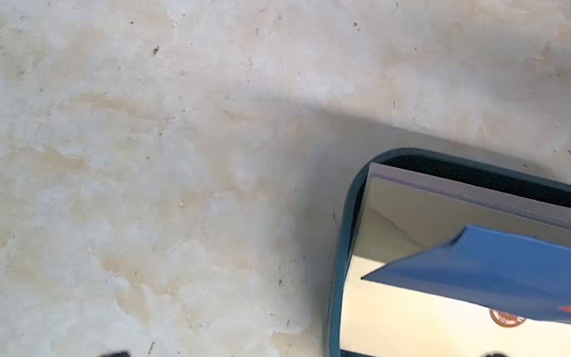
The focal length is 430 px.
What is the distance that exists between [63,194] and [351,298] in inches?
8.18

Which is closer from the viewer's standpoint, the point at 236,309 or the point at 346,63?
the point at 236,309

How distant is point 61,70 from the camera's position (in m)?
0.34

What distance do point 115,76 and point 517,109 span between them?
35.7 cm

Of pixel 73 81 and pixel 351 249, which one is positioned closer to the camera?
pixel 351 249

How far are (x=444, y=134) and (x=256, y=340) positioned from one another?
220mm

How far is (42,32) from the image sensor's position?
0.35 metres

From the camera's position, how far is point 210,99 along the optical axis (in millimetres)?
348

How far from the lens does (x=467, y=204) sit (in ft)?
0.81

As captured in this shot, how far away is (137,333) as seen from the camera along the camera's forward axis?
28.7 cm

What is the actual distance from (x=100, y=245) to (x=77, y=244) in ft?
0.05

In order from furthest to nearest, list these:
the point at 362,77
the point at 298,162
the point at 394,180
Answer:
the point at 362,77 > the point at 298,162 > the point at 394,180

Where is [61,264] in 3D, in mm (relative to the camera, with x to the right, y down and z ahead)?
(-146, 51, 296)

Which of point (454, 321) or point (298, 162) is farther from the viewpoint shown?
point (298, 162)

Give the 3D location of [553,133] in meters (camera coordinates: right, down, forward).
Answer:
(0.250, -0.039, 0.380)

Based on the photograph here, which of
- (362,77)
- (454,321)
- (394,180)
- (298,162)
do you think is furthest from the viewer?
(362,77)

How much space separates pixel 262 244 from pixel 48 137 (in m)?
0.17

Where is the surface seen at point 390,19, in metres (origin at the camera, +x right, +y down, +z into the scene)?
(0.104, -0.148, 0.403)

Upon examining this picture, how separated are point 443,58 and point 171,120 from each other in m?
0.26

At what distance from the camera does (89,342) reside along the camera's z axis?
0.28 meters

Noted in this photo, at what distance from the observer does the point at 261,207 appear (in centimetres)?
32.3

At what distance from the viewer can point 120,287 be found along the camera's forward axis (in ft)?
0.97

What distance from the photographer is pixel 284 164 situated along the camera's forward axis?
0.34m
